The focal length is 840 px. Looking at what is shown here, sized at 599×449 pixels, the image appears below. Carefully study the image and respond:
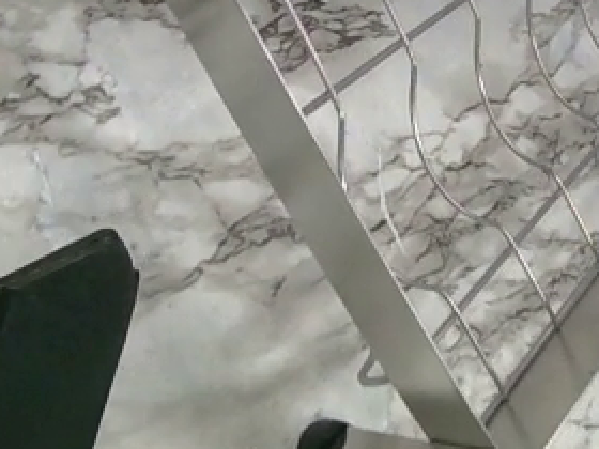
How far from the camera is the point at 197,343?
0.899 ft

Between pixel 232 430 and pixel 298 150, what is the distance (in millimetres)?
108

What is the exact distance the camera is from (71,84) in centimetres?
25.5

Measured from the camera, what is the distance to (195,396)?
0.27 m

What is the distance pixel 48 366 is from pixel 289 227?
0.18 metres

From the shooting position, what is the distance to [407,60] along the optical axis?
334 mm

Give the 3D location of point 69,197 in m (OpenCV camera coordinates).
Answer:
(-0.066, -0.008, 0.253)

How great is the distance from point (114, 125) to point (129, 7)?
0.04 m

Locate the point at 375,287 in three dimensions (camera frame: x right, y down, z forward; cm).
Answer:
(2.1, 1.7, 22.8)

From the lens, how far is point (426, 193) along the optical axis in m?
0.34

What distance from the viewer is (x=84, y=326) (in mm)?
134

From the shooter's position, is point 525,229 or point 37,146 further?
point 525,229

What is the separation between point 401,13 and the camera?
1.095 ft

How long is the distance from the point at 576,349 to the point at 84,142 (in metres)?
0.18

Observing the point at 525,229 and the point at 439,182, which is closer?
the point at 439,182

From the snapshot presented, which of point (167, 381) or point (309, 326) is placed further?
point (309, 326)

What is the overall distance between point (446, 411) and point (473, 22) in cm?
18.6

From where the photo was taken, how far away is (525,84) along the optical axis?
375 mm

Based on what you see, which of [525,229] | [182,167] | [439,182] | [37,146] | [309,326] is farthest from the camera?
[525,229]

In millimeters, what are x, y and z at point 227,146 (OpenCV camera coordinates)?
(-23, -26, 284)

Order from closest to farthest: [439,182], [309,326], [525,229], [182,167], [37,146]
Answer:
[37,146] → [182,167] → [309,326] → [439,182] → [525,229]

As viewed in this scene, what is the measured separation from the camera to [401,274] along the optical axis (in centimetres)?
32.5

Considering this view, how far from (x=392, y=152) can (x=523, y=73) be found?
9.3 centimetres
